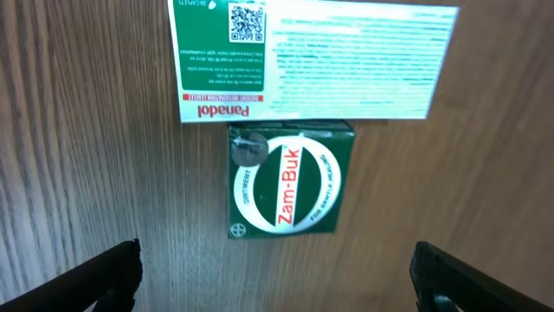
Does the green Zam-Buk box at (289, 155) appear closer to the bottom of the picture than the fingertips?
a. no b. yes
a
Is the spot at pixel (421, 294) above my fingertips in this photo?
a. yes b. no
b
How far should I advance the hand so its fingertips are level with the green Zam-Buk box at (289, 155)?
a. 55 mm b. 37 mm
a
